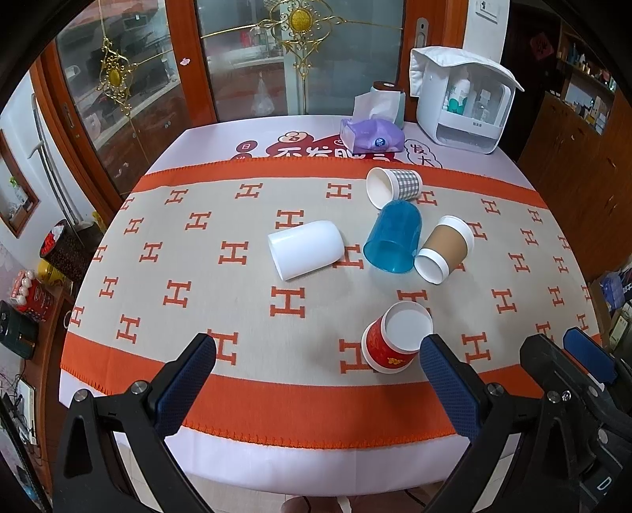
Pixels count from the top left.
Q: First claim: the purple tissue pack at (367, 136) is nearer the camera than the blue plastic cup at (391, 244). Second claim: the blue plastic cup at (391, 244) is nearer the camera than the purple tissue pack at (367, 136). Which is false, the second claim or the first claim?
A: the first claim
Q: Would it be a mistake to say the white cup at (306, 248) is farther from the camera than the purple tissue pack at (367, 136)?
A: yes
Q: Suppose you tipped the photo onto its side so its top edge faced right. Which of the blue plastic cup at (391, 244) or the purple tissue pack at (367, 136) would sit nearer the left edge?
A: the blue plastic cup
